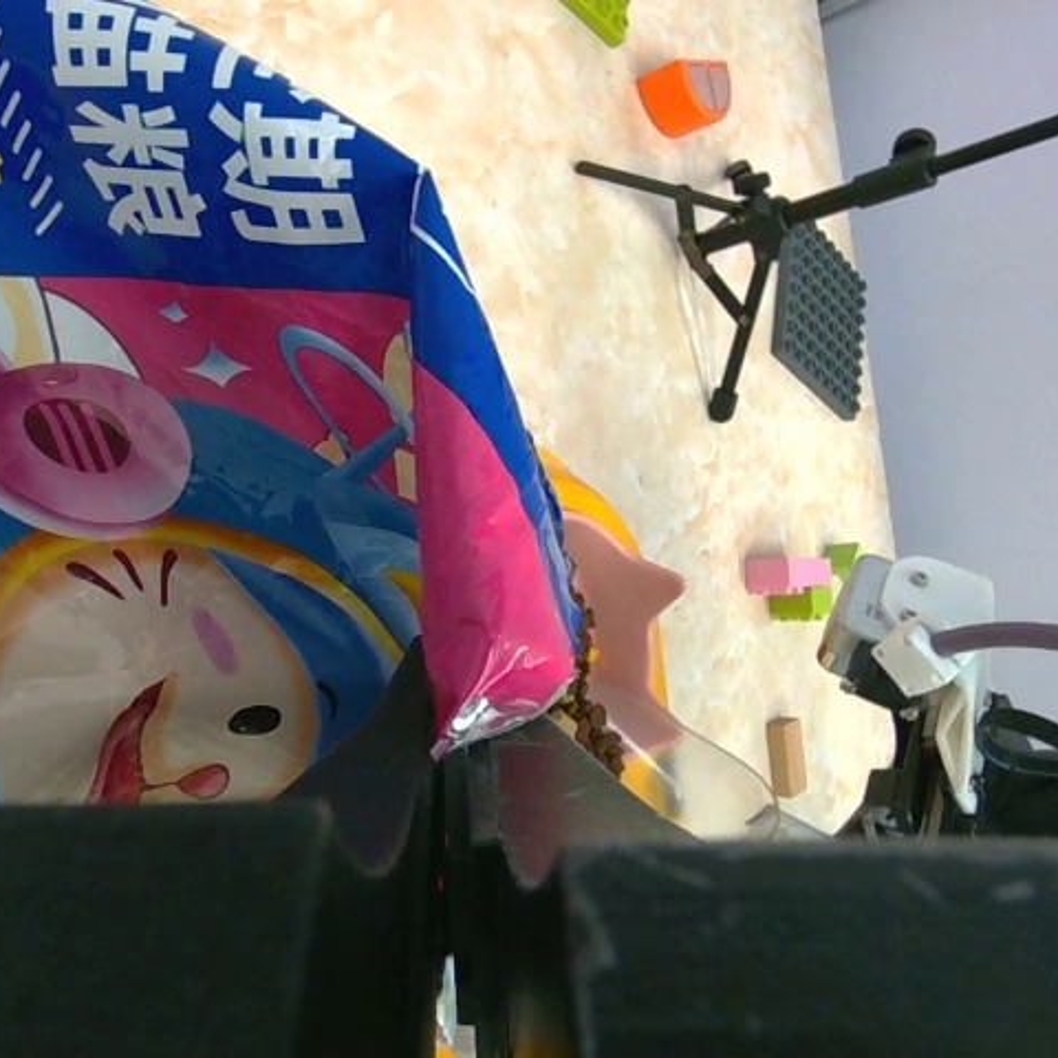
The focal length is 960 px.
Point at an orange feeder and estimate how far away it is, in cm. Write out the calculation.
Location: (688, 87)
Opposite edges: (649, 112), (727, 76)
Span in pixels = sqrt((727 - 649)^2 + (112 - 76)^2) = 86 px
Physical span ≈ 5.7 cm
Distance = focal length * physical span / span in pixels = 960 * 5.7 / 86 = 63.6 cm
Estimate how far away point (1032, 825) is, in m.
0.314
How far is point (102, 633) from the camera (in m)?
0.163
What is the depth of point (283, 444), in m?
0.167
